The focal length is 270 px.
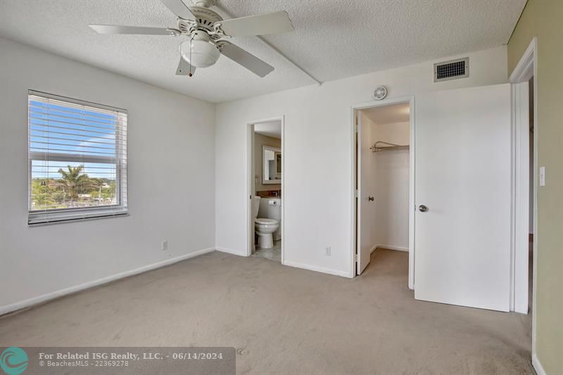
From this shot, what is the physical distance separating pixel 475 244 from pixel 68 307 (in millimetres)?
3760

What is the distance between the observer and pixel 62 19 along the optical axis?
6.73ft

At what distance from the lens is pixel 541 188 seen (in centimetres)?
162

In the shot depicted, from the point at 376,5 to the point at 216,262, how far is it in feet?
11.3

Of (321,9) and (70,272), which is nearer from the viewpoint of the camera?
(321,9)

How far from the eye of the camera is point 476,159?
238 cm

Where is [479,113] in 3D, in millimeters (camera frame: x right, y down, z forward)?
(1769, -660, 2373)

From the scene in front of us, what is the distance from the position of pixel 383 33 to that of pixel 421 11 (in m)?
0.34

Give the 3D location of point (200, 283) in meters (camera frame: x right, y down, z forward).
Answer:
(-0.91, 1.09, 3.01)

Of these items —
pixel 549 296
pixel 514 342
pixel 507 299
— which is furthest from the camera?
pixel 507 299

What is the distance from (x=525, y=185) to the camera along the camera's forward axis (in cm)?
226

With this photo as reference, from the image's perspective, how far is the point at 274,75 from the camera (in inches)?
125

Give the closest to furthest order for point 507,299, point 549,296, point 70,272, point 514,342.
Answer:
point 549,296 → point 514,342 → point 507,299 → point 70,272

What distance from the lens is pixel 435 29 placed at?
218cm

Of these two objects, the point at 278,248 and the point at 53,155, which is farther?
the point at 278,248

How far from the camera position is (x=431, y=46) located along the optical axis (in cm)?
245

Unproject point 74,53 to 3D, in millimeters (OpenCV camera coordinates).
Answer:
(-2035, -1313, 2609)

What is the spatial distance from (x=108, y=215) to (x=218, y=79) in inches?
81.6

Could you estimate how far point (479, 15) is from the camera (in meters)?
2.00

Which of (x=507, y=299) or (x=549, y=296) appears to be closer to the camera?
(x=549, y=296)

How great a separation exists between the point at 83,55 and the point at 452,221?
3943 mm

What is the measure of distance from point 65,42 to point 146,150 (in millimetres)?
1374

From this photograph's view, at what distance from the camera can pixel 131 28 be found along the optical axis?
5.47 feet
